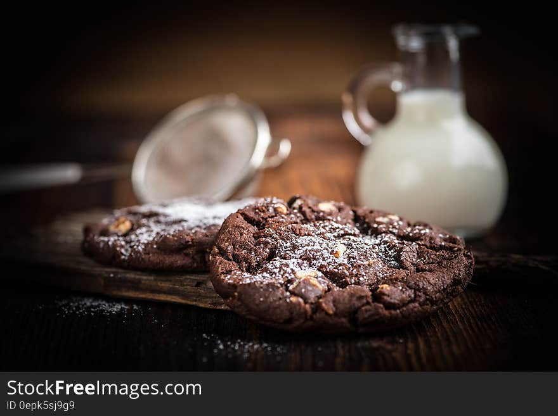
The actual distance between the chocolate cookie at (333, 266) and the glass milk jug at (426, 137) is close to 5.4 inches.
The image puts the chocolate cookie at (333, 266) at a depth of 14.0 inches.
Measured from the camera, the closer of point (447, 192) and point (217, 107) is point (447, 192).
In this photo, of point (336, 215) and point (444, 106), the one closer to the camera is point (336, 215).
